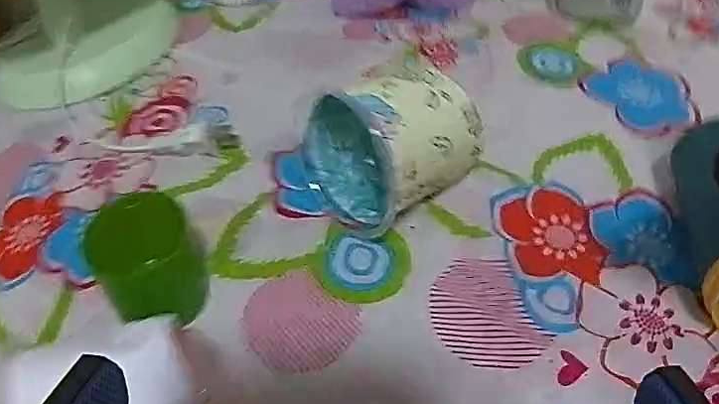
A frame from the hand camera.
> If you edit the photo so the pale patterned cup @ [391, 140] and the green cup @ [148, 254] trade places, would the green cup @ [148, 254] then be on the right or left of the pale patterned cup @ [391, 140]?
right
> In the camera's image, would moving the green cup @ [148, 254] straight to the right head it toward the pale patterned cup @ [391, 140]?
yes
